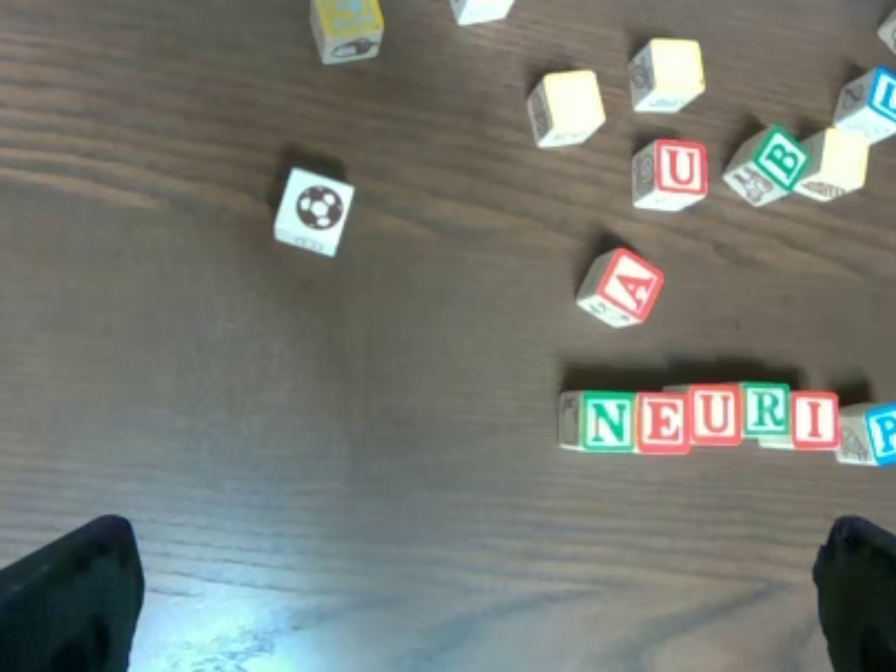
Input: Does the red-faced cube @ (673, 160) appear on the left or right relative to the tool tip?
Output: right
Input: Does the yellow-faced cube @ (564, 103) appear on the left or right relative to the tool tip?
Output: right
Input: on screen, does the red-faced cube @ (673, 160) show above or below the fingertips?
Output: above
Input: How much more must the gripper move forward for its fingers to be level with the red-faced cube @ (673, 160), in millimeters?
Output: 312 mm
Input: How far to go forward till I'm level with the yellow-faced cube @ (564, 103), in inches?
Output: 12.3 in
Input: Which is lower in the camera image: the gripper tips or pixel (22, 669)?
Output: pixel (22, 669)
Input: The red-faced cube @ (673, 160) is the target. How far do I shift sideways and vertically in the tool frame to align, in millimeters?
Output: right: 108 mm, then down: 28 mm
